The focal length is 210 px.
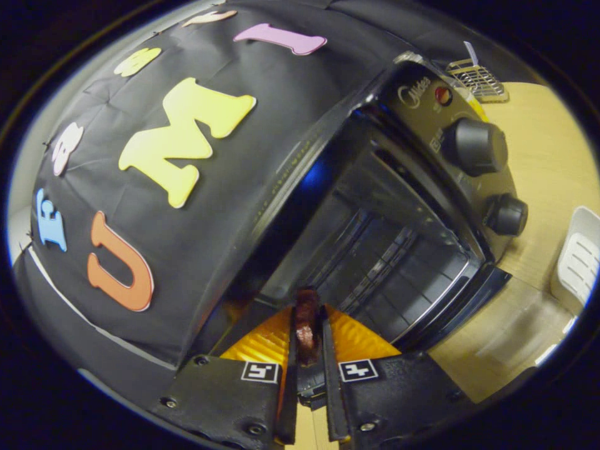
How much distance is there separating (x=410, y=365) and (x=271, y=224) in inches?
3.43

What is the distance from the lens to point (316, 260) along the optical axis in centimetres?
42.8

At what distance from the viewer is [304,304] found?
0.11 m

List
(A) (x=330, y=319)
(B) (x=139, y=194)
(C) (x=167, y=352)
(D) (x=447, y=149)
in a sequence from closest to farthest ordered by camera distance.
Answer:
(D) (x=447, y=149), (A) (x=330, y=319), (B) (x=139, y=194), (C) (x=167, y=352)

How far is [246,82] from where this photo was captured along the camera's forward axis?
1.230 feet

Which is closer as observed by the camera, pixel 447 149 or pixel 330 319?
pixel 447 149

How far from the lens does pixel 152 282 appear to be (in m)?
0.46

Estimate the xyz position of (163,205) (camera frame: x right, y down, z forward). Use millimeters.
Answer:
(-345, -57, 419)

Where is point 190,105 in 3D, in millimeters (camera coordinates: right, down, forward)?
(-290, -361, 377)

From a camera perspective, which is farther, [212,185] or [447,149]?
[212,185]

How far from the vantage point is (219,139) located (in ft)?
1.36

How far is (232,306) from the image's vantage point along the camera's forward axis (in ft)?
0.30

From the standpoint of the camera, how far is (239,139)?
0.42 metres

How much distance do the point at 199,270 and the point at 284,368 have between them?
49.7 centimetres

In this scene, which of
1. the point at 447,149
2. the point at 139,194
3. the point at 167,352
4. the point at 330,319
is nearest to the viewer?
the point at 447,149

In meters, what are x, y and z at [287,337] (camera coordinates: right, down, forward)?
(-0.006, 0.063, 0.085)

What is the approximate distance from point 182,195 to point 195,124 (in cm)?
21.0

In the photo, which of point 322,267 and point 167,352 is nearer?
point 322,267

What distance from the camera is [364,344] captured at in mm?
74

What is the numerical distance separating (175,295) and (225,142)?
1.642 ft

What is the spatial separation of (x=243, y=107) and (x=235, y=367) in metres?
0.54

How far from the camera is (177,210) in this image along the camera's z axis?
43.1 centimetres

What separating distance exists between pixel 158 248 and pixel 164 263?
0.05m
